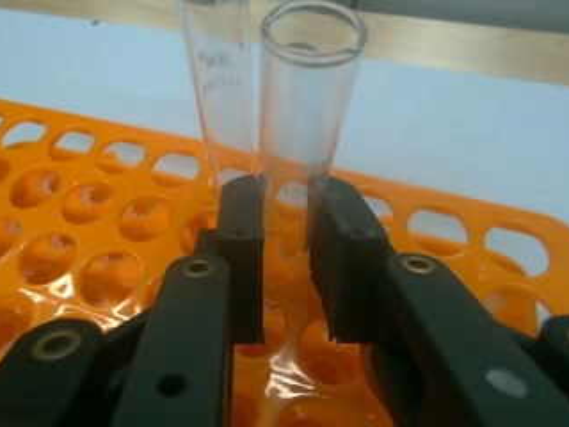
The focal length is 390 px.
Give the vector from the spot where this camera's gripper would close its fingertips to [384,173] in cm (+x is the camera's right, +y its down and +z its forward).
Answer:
(5.0, -2.7, 8.7)

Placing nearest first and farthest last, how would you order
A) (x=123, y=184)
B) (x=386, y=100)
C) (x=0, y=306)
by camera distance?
(x=0, y=306)
(x=123, y=184)
(x=386, y=100)

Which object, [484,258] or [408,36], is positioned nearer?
[484,258]

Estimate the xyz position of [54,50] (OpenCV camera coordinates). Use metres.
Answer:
(-0.167, -0.118, 0.267)

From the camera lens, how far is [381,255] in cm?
7.8

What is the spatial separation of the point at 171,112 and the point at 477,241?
0.18m

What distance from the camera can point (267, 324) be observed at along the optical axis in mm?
90

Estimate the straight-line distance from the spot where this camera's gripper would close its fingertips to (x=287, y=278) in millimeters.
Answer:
18

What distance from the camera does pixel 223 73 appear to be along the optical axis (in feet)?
0.25

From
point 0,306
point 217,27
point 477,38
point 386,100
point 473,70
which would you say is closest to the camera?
point 217,27

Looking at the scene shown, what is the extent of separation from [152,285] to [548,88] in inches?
10.00

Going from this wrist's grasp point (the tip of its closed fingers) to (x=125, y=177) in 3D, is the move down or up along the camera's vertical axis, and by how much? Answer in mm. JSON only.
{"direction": "up", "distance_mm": 19}

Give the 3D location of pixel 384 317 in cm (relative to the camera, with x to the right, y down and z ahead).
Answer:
(1.9, 2.0, 7.6)

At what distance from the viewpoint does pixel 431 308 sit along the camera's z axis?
6.4cm

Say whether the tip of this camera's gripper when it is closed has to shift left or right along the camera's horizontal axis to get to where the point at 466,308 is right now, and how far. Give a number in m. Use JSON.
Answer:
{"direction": "right", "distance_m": 0.029}

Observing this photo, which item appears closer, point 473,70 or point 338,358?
point 338,358

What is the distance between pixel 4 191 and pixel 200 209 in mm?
72

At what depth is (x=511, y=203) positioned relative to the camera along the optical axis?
19.0 centimetres

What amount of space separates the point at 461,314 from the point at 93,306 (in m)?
0.09

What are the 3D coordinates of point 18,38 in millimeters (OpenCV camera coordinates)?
(-202, -133, 278)

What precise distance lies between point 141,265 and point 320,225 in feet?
0.19

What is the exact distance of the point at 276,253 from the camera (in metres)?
0.10

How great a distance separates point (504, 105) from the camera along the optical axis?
0.23 m

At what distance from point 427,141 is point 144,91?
0.17 m

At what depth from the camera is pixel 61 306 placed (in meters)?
0.10

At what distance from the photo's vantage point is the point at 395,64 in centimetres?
25.5

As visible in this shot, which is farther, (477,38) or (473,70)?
(477,38)
